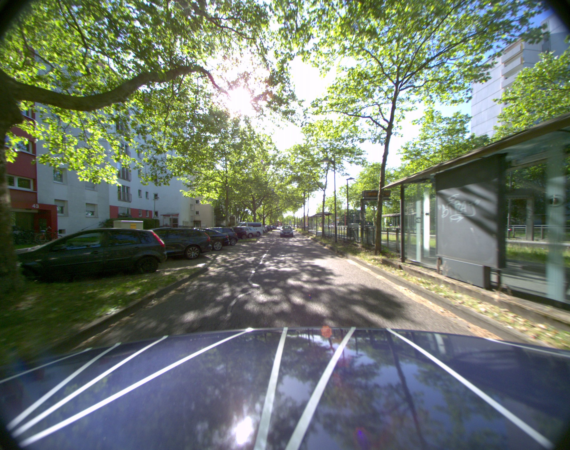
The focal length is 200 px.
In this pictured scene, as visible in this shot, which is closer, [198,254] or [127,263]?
[127,263]

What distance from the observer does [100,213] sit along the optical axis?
69.3 feet

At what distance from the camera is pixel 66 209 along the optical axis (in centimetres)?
1779

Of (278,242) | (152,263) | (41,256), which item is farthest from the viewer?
(278,242)

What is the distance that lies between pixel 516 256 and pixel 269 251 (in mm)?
11572

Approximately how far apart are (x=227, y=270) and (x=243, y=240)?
12437mm

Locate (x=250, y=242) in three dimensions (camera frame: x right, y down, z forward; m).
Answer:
(-3.40, 1.49, 19.21)

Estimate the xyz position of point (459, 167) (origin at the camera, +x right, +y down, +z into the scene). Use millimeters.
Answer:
(3208, -1095, 3696)

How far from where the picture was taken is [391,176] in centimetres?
3134

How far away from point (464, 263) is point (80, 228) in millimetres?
27324

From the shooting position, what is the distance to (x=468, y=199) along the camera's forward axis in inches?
144

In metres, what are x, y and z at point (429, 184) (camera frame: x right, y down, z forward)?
(4.10, -1.24, 5.73)

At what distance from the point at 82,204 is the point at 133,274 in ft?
65.7

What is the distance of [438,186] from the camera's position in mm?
4409

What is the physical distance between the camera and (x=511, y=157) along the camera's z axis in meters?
3.93

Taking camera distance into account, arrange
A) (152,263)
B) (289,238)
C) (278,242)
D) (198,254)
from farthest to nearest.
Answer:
(289,238), (278,242), (198,254), (152,263)

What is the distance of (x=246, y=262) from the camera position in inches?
363

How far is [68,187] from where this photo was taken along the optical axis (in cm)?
1778

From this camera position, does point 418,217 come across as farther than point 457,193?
Yes

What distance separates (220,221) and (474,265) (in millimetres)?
62829

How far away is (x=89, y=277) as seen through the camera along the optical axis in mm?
5378

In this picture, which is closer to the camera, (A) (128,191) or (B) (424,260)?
(B) (424,260)

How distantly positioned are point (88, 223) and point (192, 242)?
18.5 m
